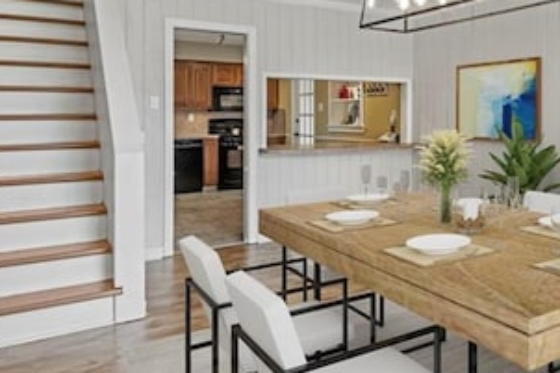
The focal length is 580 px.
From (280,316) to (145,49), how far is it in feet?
13.4

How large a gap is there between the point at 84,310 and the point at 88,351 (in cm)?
35

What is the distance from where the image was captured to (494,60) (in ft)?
16.6

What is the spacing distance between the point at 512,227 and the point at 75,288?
263 cm

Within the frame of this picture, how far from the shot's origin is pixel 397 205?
10.0 feet

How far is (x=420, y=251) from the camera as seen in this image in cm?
207

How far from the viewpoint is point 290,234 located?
2.77 metres

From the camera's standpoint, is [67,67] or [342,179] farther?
[342,179]

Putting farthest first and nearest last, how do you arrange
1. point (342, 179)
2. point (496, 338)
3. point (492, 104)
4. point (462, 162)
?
point (342, 179), point (492, 104), point (462, 162), point (496, 338)

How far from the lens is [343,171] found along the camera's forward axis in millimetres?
6148

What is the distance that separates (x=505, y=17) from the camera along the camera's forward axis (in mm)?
4946

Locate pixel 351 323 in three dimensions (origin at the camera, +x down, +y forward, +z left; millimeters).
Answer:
(581, 2544, -320)

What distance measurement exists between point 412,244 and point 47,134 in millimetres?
3400

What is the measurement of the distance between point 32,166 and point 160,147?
1125 millimetres

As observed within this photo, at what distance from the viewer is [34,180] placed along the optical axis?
13.8ft

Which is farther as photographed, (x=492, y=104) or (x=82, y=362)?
(x=492, y=104)

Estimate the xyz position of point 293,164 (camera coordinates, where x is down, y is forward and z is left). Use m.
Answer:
(-0.24, 5.93, -0.17)

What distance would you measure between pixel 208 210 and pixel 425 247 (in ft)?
18.9

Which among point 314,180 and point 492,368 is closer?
point 492,368

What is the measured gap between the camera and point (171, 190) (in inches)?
212

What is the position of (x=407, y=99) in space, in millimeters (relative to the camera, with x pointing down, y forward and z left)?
(-990, 6380, -1448)

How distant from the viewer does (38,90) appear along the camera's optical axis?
15.5 ft

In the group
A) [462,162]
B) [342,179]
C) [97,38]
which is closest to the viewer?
[462,162]
